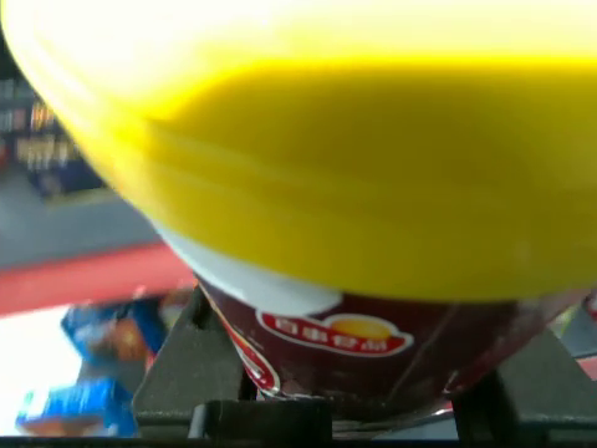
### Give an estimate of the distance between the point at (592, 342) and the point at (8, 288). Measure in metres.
Somewhere around 0.78 metres.

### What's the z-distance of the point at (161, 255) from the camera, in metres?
Roughly 0.33 metres from the viewpoint.

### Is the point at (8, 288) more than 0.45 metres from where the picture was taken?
no

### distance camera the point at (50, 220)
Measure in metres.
Estimated at 0.37 metres.

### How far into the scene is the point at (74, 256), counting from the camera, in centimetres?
Around 33 centimetres.

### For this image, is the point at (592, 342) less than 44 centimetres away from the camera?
no

